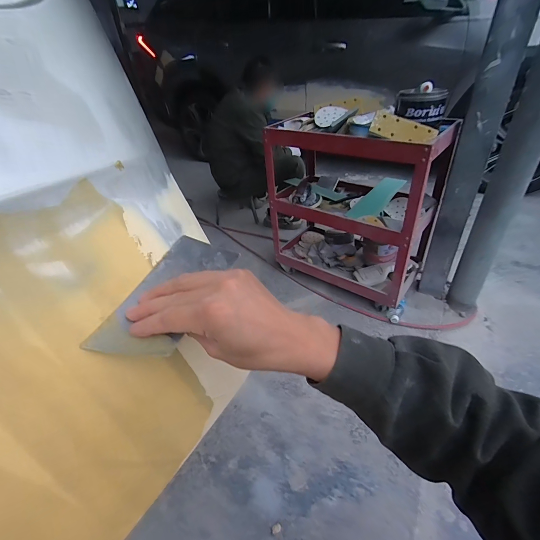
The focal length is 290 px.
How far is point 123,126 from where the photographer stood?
299 mm

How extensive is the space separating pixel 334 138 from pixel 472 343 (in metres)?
1.001

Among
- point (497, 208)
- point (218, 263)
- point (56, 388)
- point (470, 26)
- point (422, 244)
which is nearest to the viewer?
point (56, 388)

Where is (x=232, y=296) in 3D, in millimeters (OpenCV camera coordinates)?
(-29, 21, 229)

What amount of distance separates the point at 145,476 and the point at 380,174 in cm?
267.9

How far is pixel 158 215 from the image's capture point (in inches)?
12.49

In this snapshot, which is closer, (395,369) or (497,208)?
(395,369)

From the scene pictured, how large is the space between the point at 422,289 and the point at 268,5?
2254 millimetres

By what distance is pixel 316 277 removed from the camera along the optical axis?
1.477m

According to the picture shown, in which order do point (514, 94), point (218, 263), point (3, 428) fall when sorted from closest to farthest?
point (3, 428)
point (218, 263)
point (514, 94)

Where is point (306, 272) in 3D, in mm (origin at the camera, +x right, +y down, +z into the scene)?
(188, 14, 1505)

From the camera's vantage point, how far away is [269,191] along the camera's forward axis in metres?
1.348

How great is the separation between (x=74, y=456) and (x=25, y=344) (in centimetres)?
9.7

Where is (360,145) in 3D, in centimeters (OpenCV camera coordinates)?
(31.9, -43.9, 103.8)

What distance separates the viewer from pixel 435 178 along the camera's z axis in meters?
1.211

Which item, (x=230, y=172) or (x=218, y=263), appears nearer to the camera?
(x=218, y=263)

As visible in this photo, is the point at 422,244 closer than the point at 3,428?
No

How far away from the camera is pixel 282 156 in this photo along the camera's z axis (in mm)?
1664

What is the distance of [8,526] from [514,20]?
1317 millimetres

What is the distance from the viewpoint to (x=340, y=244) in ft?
4.826

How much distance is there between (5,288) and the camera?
220 mm

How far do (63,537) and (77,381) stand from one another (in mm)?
118

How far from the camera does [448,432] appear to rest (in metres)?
0.245
